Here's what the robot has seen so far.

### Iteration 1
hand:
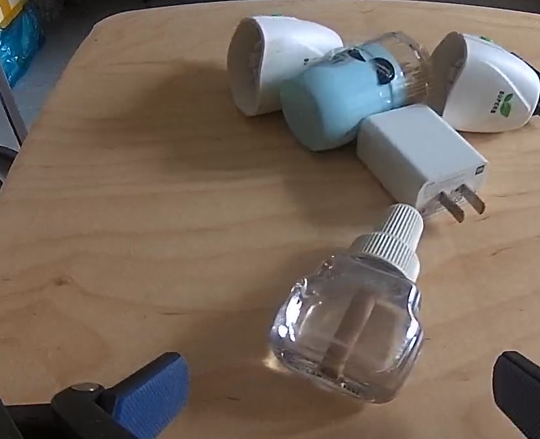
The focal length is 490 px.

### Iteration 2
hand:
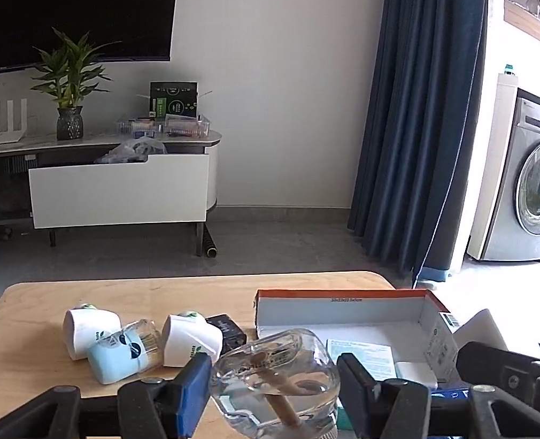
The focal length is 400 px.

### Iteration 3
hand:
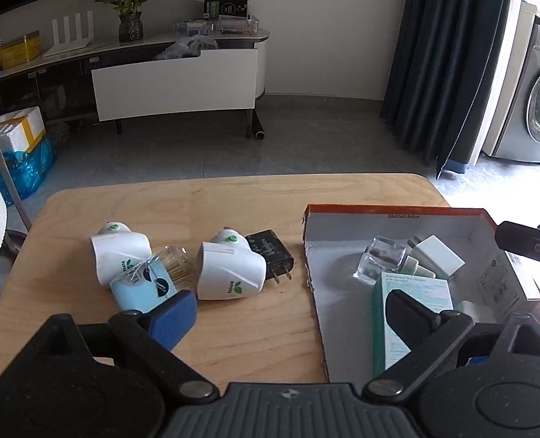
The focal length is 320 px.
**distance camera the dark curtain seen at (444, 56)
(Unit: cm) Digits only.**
100.8

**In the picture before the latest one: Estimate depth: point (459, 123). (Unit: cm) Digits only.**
116.0

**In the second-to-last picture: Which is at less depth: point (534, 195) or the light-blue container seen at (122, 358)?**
light-blue container seen at (122, 358)

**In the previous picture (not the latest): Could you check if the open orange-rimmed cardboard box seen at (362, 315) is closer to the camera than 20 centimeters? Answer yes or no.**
no

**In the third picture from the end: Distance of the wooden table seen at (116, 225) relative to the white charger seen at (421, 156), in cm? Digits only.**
13.6

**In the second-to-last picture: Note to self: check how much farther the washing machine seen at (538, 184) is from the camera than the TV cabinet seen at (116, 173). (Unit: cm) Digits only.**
40.2

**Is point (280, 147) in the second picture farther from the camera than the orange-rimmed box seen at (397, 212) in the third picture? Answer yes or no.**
yes

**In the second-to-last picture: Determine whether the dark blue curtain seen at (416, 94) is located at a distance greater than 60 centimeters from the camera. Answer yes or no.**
yes

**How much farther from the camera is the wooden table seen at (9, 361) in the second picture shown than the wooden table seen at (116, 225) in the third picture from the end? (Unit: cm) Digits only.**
11.9

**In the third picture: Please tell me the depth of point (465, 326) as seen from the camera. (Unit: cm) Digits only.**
7.8

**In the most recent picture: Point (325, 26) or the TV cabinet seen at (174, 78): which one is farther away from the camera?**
point (325, 26)

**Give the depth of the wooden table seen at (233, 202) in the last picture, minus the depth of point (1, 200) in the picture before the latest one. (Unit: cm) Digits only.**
-88.9

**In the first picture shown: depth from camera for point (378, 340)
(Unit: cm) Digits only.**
14.5

